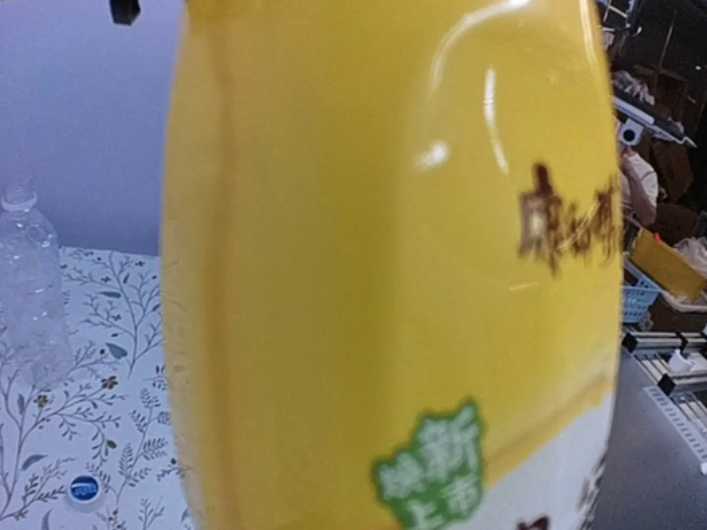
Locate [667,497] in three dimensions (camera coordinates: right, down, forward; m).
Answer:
(0.367, 0.274, 0.401)

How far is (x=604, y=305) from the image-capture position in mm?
54

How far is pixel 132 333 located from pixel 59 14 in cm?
46.0

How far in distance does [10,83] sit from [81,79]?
0.13 metres

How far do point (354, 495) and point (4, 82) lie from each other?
0.77 metres

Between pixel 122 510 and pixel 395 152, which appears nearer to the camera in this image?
pixel 395 152

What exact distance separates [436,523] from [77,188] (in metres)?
0.73

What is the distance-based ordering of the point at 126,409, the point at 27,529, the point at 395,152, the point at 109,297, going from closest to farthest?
the point at 395,152
the point at 27,529
the point at 126,409
the point at 109,297

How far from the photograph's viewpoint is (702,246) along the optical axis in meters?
1.39

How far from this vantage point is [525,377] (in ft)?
0.16

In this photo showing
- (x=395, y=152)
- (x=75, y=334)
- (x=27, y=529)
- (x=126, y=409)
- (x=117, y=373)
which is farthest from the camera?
(x=75, y=334)

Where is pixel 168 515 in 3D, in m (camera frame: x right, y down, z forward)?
(-0.151, 0.199, 0.309)

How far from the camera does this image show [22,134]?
558 mm

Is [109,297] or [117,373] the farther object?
[109,297]

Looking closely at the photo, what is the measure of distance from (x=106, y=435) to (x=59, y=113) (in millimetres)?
475

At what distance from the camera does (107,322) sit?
1.605 feet

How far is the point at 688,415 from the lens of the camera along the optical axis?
21.49 inches

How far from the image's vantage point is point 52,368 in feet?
1.25

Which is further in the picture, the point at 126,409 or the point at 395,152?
the point at 126,409

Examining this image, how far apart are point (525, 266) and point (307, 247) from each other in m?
0.02

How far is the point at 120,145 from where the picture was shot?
599mm

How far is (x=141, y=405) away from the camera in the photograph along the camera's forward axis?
1.315 feet

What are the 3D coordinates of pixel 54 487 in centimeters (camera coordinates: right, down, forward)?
(-25.2, 18.3, 29.5)
